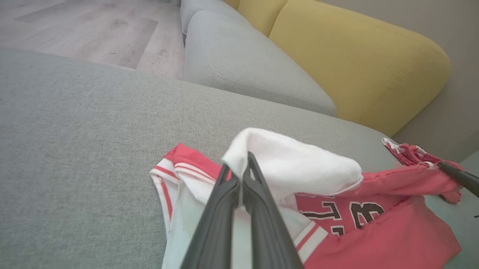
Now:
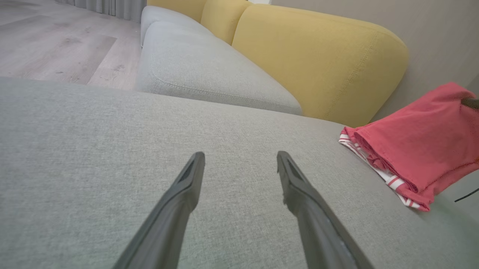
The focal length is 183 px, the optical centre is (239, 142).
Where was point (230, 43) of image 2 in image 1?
[268, 35]
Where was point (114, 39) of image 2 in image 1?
[156, 22]
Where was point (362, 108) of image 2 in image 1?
[395, 115]
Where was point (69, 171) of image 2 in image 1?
[201, 148]
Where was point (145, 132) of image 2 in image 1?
[233, 124]
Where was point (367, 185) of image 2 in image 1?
hidden
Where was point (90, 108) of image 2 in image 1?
[192, 102]
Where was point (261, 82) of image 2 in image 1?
[302, 81]
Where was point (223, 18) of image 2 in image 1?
[263, 9]
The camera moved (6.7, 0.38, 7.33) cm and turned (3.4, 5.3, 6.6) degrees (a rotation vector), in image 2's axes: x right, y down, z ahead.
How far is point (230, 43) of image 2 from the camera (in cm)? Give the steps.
Same point in image 1: (268, 35)
Lens distortion: small
Without the rotation = (268, 35) rotated by (-3.4, -5.3, -6.6) degrees = (239, 48)
Parallax in x = 239 - 230 = 9 px, too small to triangulate
Estimated depth ~ 150.5 cm
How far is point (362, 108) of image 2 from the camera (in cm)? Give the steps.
Same point in image 1: (395, 115)
Lens distortion: too large to triangulate
Estimated depth ~ 70.4 cm
